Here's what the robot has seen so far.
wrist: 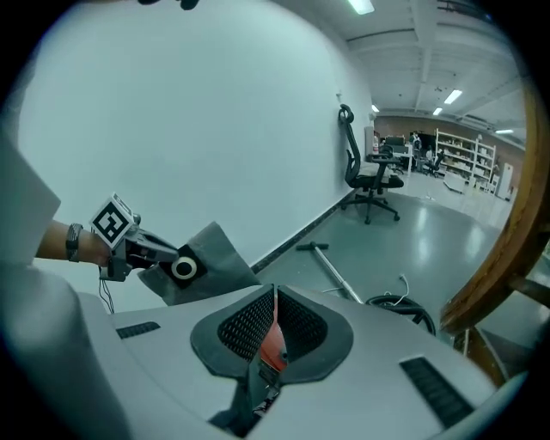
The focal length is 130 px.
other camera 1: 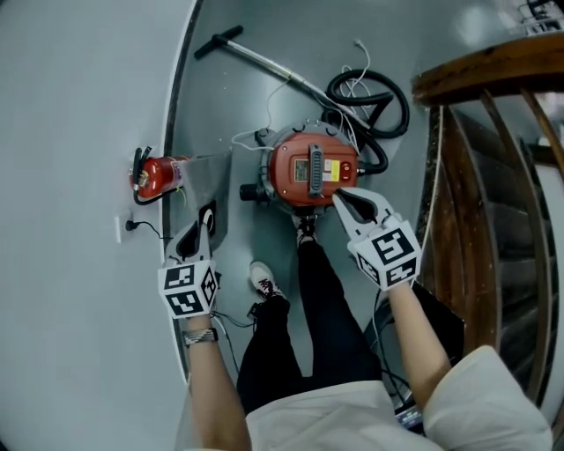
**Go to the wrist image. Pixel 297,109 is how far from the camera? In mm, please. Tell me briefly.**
Along the camera's viewing axis, pixel 297,109 is 730 mm out.

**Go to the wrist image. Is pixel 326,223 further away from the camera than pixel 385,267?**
yes

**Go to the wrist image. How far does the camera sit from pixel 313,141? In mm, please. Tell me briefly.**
Pixel 313,141 appears at a camera distance of 917 mm.

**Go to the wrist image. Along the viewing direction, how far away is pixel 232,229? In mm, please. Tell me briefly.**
The camera's distance to pixel 232,229 comes out to 695 mm.

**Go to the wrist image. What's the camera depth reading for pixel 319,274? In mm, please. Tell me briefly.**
From the lens, pixel 319,274 is about 813 mm away.

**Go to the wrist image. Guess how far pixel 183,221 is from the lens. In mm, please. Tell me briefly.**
The camera's distance to pixel 183,221 comes out to 510 mm.

